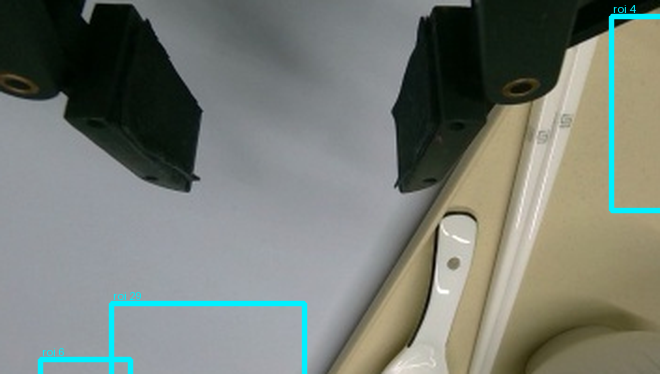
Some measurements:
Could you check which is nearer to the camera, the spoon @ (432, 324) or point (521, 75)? Point (521, 75)
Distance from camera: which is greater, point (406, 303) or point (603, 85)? Point (406, 303)
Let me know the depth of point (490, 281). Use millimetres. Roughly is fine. ~214 millimeters
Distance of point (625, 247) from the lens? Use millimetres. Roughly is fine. ~212 millimeters
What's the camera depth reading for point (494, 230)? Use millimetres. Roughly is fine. ~204 millimeters
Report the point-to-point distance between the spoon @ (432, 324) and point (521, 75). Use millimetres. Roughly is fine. ~172 millimeters
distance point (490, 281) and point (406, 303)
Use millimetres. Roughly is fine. ~46 millimeters
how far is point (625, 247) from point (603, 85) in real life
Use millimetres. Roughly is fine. ~90 millimeters
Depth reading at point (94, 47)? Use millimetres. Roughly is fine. ~72 millimeters
